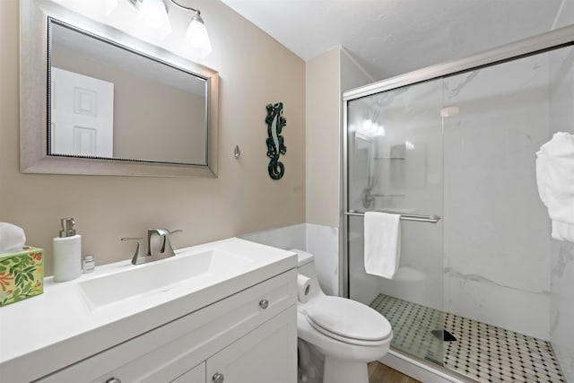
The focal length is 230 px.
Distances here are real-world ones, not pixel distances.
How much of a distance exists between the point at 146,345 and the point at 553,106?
2573 millimetres

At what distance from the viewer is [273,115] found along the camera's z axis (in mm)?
1604

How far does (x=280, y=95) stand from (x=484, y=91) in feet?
5.53

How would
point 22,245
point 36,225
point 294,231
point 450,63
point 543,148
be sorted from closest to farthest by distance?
point 22,245 → point 36,225 → point 543,148 → point 450,63 → point 294,231

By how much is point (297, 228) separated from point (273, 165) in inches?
21.7

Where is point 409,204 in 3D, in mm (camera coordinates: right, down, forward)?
(823, 84, 1567)

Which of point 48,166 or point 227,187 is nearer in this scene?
point 48,166

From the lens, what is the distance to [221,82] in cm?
132

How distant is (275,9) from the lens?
1.39m

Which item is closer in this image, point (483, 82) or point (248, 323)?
point (248, 323)

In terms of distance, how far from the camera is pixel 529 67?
1.75 meters

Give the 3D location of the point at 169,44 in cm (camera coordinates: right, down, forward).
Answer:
(-56, -70, 111)

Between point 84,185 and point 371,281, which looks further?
point 371,281

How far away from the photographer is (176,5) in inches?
44.2

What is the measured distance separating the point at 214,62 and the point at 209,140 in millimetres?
441

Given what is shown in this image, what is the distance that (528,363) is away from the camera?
1508 millimetres

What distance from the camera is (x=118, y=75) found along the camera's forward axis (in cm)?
96

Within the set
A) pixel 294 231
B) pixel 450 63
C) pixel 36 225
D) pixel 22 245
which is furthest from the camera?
pixel 294 231

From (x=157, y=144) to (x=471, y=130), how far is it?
7.63 ft

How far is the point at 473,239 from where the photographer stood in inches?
77.2

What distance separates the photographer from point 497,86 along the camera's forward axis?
6.10 feet

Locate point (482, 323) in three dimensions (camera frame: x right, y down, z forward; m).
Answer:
(1.62, 1.09, 1.94)

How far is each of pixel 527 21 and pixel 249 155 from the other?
1906 millimetres
